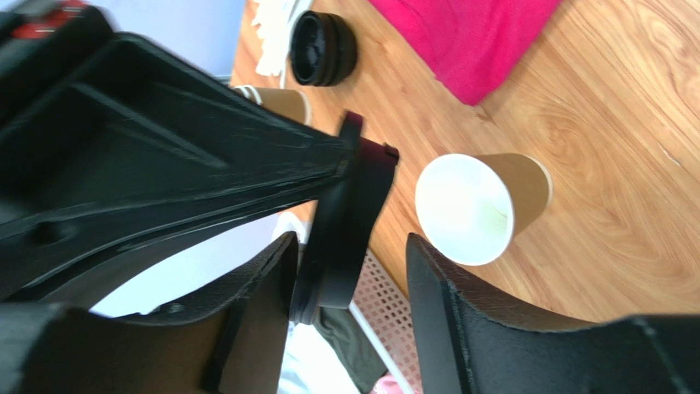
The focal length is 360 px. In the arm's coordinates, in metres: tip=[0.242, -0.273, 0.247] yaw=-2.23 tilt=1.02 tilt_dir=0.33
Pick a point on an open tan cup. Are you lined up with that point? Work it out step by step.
Open tan cup: pixel (480, 204)
Where the gripper would land if lowered vertically: (594, 161)
Error right in the picture: about -0.067 m
Error up in the picture: about -0.051 m
Picture right, in the arm's axes = (cos(yaw), sin(yaw)) = (cos(-2.23), sin(-2.23)) = (-0.612, -0.790)
Picture up, in the arm's axes = (-sin(yaw), cos(yaw)) = (0.790, -0.612)
Move = error right * picture right + error up * picture up = -0.067 * (-0.612, -0.790) + (-0.051) * (0.790, -0.612) = (0.001, 0.084) m
New position = tip + move = (0.242, -0.273) + (0.001, 0.084) = (0.243, -0.189) m
Distance to move = sqrt(0.001^2 + 0.084^2) = 0.084 m
Lined up (within 0.02 m)? 0.084 >= 0.02, so no
